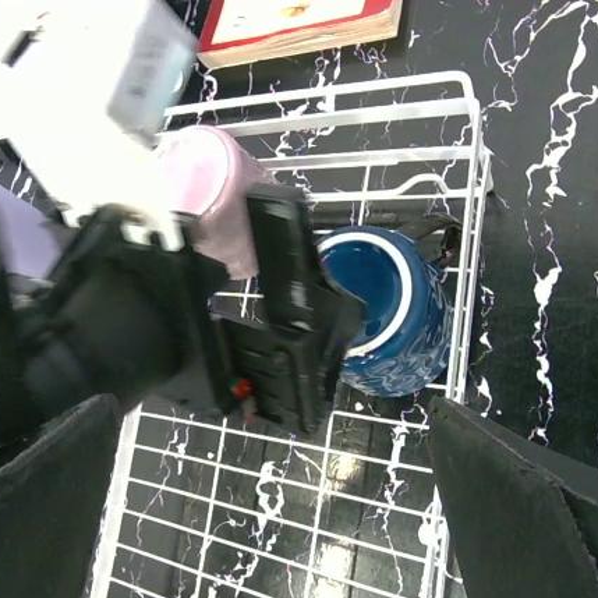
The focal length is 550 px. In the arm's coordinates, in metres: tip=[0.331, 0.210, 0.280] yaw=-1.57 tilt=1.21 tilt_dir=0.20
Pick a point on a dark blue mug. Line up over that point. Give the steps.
Dark blue mug: pixel (397, 354)
Going straight down, the gripper lands at: (453, 464)
Gap right in the image ≈ 0.001 m
Gap up in the image ≈ 0.049 m
Image right, in the arm's axes = (cos(yaw), sin(yaw)) = (cos(-1.57), sin(-1.57)) = (0.001, -1.000)
Image up, in the arm's axes = (-sin(yaw), cos(yaw)) = (1.000, 0.001)
Move = gap right × image right + gap up × image up = 0.001 × (0.001, -1.000) + 0.049 × (1.000, 0.001) = (0.049, -0.001) m
New position = tip + move = (0.331, 0.210) + (0.049, -0.001) = (0.380, 0.209) m
Distance to move = √(0.049² + (-0.001)²) = 0.049 m
Lined up before moving (within 0.02 m)? 0.049 ≥ 0.02, so no
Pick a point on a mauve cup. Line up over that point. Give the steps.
Mauve cup: pixel (211, 173)
Going straight down, the gripper lands at: (453, 464)
Gap right in the image ≈ -0.108 m
Gap up in the image ≈ 0.181 m
Image right, in the arm's axes = (cos(yaw), sin(yaw)) = (cos(-1.57), sin(-1.57)) = (0.001, -1.000)
Image up, in the arm's axes = (-sin(yaw), cos(yaw)) = (1.000, 0.001)
Move = gap right × image right + gap up × image up = -0.108 × (0.001, -1.000) + 0.181 × (1.000, 0.001) = (0.181, 0.108) m
New position = tip + move = (0.331, 0.210) + (0.181, 0.108) = (0.512, 0.318) m
Distance to move = √(0.181² + 0.108²) = 0.211 m
Lined up before moving (within 0.02 m)? 0.211 ≥ 0.02, so no
